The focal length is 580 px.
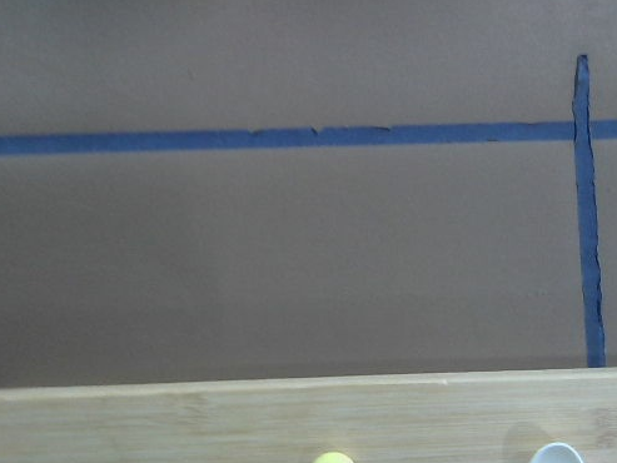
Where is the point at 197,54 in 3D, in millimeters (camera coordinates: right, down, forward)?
(-55, -87, 293)

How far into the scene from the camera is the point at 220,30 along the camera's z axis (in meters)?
0.294

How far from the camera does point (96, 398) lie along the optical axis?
0.261m

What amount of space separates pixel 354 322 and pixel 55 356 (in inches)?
5.63

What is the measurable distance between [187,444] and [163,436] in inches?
0.44

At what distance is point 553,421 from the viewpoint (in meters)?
0.272

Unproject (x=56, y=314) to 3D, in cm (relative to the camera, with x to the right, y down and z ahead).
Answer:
(-11.9, 4.0, 27.9)

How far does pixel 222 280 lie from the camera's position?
28.3 centimetres

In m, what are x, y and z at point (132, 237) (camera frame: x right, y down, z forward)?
(-0.085, 0.003, 0.284)

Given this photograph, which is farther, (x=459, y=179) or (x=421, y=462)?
(x=459, y=179)

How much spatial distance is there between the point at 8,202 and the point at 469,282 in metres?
0.228

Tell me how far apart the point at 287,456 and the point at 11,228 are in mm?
169

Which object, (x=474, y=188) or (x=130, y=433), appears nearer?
(x=130, y=433)

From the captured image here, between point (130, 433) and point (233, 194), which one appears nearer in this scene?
point (130, 433)

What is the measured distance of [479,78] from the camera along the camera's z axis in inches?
11.64

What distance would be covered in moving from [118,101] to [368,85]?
0.405 ft

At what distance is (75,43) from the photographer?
0.291m

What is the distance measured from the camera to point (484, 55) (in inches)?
11.69

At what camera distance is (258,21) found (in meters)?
0.295

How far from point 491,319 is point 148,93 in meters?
0.204

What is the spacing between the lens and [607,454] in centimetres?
27.1
